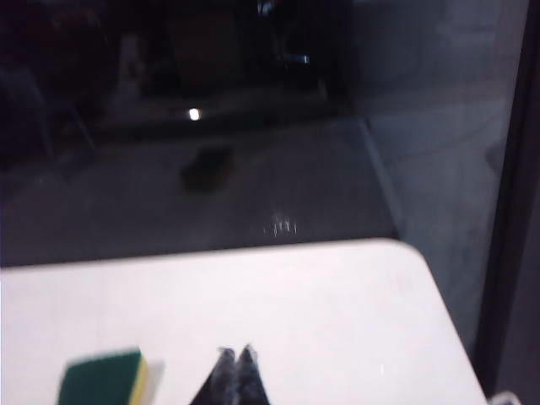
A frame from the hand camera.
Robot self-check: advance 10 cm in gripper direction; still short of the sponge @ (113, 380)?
Yes.
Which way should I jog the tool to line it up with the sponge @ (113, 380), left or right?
Left, as far as I can tell.
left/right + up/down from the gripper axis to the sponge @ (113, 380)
Move the gripper 13.3 cm to the left and 22.3 cm down.
